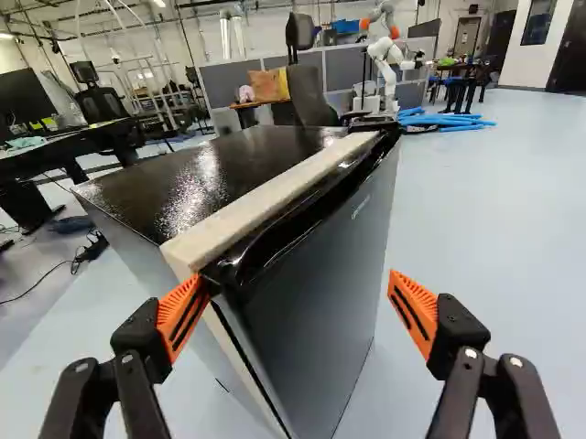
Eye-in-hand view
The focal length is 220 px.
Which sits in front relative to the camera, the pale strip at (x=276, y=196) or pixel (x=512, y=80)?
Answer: The pale strip at (x=276, y=196)
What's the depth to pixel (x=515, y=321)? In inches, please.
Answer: 34.5 inches
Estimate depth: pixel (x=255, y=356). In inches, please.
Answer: 8.5 inches
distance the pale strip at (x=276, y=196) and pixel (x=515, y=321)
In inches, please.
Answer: 46.5 inches
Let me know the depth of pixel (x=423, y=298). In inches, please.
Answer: 5.5 inches
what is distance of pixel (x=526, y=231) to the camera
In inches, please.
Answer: 51.6 inches
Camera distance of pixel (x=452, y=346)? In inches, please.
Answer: 4.4 inches
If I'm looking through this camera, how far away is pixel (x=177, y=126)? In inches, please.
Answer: 204.7 inches
